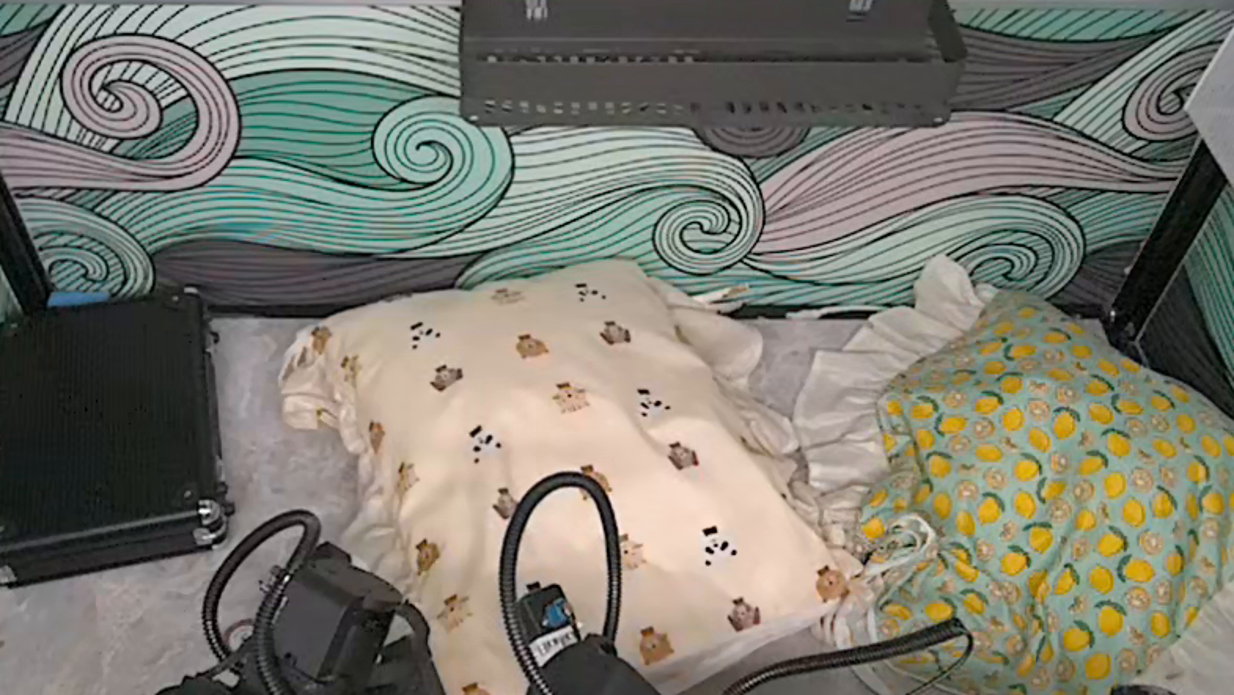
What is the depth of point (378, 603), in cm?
65.5
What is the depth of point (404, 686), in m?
0.75
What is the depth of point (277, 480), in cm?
109.9
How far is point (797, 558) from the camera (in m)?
0.96
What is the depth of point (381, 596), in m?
0.66
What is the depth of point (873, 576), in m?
0.96
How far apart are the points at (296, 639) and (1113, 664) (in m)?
0.67
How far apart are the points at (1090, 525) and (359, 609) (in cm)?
64.4
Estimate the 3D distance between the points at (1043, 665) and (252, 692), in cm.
64.9
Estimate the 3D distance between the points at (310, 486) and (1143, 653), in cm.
74.0
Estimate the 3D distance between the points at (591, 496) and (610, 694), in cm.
15.1
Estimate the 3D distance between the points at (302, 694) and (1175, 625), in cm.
72.9
